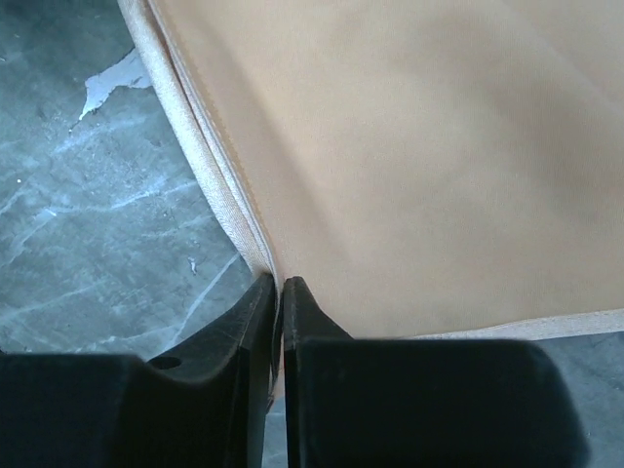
Distance from camera to the spot at pixel column 267, row 168: does it exceed 10 cm?
Yep.

does the spot at pixel column 406, row 181 exceed 28 cm in distance from the camera
Nope.

Depth of the spot at pixel column 232, row 38 from the viewer? In centimeters, please. Tell me briefly.
Roughly 15.1 cm from the viewpoint.

How far does the spot at pixel column 406, row 181 sit from the spot at pixel column 43, row 260? In centimeters, please. Tell me briefly.
About 15.0 cm, straight-line.

If I'm looking through this camera, how far away is the spot at pixel column 456, row 219? In centimeters, please. Tell me briefly.
Depth: 16.9 cm.

the depth at the spot at pixel column 347, row 52? In centimeters, please. Tell me briefly.
Somewhere near 15.3 cm.

Tell me the distance from the viewpoint to the spot at pixel column 43, row 260. In centimeters, please. Tell me briefly.
Maybe 16.9 cm.

